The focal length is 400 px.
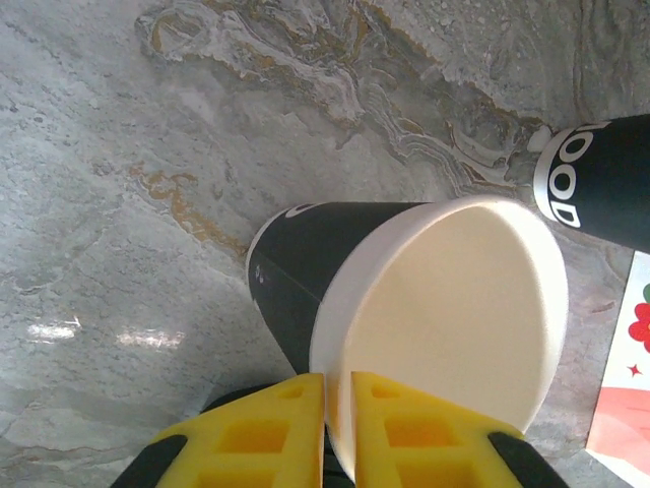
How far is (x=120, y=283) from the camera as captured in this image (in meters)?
0.178

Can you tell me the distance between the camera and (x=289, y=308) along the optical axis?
120mm

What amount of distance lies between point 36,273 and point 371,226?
5.87 inches

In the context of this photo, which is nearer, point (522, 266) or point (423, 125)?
point (522, 266)

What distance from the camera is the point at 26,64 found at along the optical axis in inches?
5.85

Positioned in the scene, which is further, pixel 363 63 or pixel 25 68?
pixel 363 63

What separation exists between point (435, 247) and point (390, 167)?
79 mm

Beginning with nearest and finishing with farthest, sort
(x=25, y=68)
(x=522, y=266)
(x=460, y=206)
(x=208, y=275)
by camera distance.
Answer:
1. (x=460, y=206)
2. (x=522, y=266)
3. (x=25, y=68)
4. (x=208, y=275)

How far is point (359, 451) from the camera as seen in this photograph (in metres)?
0.062

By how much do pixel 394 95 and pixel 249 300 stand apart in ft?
0.420

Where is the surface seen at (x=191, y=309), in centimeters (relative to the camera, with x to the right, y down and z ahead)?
(-6.7, 3.1, 19.2)

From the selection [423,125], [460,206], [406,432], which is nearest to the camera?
[406,432]

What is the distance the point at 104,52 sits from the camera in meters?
0.156

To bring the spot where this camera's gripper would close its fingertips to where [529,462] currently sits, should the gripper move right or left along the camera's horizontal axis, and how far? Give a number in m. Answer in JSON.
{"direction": "right", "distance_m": 0.027}

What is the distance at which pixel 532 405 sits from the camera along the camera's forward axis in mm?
126

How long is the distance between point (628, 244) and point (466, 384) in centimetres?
13.5

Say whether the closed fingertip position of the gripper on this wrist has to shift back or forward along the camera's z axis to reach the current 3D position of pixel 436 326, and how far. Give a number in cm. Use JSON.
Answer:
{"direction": "forward", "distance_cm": 5.8}

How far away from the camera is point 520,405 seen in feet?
0.420

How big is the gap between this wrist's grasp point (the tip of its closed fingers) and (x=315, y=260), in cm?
3.8

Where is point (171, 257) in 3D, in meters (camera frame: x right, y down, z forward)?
(-0.073, 0.006, 0.183)

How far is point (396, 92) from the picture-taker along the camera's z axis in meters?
0.203

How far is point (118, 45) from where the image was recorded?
6.19 inches

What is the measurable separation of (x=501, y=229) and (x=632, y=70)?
22.8 cm

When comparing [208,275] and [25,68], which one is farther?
[208,275]

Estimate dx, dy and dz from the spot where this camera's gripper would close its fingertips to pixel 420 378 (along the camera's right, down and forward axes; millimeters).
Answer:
(32, 14, 54)

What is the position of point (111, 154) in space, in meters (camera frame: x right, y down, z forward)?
(-0.091, -0.038, 0.165)

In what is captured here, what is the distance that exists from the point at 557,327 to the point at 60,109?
19.7 cm
